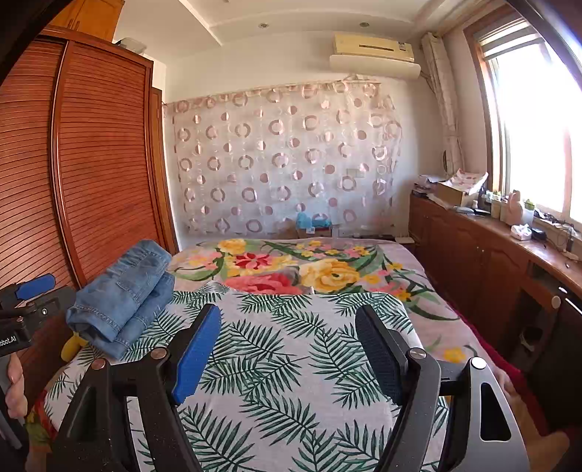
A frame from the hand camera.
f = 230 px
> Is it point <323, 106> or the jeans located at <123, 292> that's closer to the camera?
the jeans located at <123, 292>
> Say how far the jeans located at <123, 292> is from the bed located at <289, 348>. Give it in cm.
roughly 30 cm
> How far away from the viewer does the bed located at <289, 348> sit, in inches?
roughly 14 in
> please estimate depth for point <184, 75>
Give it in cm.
roughly 176 cm
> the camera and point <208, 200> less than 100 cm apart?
no
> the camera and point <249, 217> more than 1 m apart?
yes
